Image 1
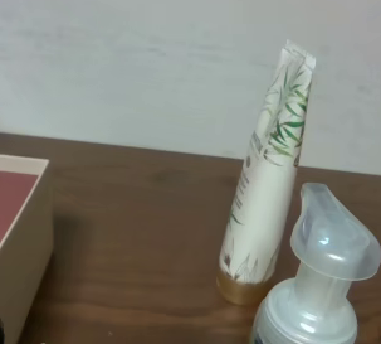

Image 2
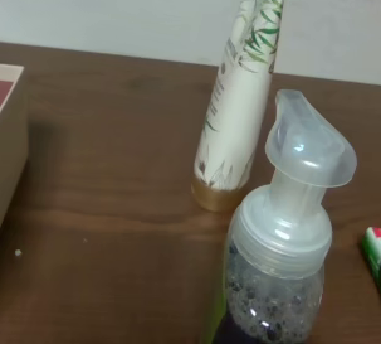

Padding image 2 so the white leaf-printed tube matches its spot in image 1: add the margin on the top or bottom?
top
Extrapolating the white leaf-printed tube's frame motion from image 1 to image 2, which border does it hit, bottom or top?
top
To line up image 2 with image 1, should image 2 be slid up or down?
down
